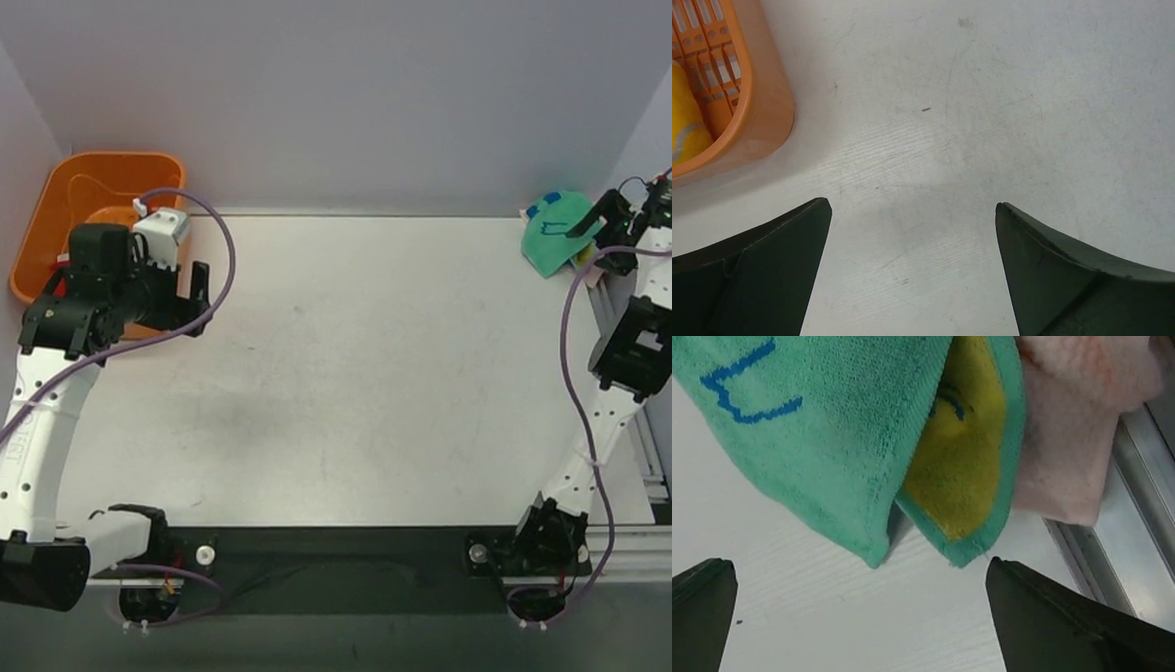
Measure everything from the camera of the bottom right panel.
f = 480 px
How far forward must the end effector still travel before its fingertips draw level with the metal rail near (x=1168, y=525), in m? 0.031m along the approach axis.
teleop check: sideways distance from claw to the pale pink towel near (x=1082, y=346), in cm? 7.7cm to the right to line up with the pale pink towel near (x=1082, y=346).
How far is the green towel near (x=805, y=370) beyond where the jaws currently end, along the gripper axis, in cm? I'd say 6.0cm.
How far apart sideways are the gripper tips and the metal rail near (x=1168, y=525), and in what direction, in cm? Close to 12.5cm to the right.
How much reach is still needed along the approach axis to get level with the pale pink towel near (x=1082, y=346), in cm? 5.9cm more.
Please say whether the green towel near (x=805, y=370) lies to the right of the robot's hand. no
